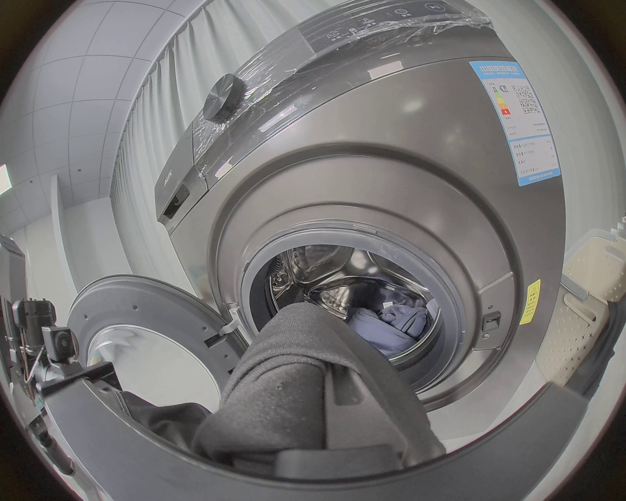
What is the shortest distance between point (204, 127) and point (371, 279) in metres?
0.51

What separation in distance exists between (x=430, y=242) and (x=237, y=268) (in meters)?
0.25

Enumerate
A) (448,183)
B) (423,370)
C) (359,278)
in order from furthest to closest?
(359,278) > (423,370) > (448,183)

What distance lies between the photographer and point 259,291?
0.904 feet

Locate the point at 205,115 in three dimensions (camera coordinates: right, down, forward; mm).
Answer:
(-125, -155, 143)

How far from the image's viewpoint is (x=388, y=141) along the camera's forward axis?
4.37 inches

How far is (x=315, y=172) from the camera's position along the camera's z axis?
0.15m

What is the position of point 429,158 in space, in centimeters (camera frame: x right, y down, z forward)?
(8.8, -7.0, 10.4)

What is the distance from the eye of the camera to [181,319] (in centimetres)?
22.9

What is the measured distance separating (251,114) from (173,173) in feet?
0.62

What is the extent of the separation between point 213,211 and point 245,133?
11.4 cm

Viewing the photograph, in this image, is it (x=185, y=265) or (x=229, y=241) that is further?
(x=185, y=265)

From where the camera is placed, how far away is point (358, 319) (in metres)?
0.46

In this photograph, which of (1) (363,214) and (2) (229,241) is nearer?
(1) (363,214)

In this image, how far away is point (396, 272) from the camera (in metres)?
0.44

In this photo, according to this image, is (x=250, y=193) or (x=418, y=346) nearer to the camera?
(x=250, y=193)

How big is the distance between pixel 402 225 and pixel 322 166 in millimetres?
89

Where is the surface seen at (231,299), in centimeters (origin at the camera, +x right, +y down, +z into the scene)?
(-15.0, 9.0, 28.3)

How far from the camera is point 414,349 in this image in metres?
0.25

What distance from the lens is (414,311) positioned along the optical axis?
1.363ft

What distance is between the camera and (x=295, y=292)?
1.784 feet

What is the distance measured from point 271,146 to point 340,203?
87 mm

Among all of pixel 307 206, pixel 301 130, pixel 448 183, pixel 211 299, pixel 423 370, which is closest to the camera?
pixel 448 183
